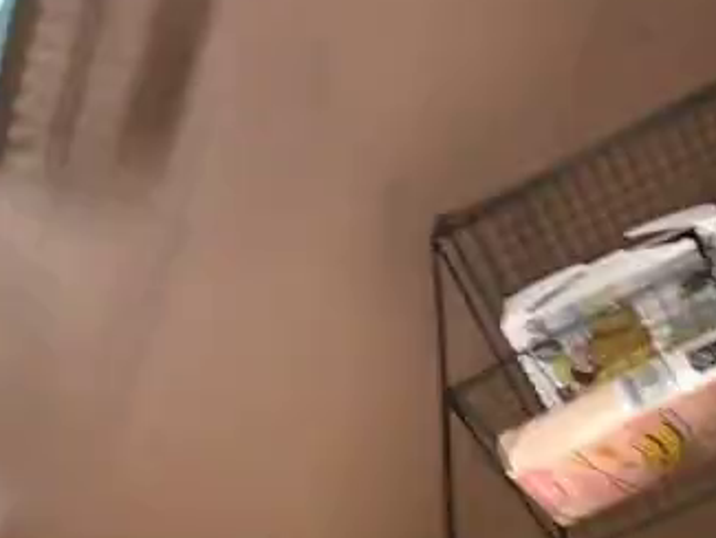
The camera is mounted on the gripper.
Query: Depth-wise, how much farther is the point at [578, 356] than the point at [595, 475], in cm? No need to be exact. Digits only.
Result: 11
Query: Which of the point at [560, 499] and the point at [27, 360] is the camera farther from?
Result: point at [27, 360]
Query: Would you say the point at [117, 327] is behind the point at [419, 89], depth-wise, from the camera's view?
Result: Yes
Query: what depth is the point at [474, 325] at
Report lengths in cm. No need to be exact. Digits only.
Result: 60
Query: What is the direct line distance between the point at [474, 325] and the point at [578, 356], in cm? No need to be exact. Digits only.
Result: 9
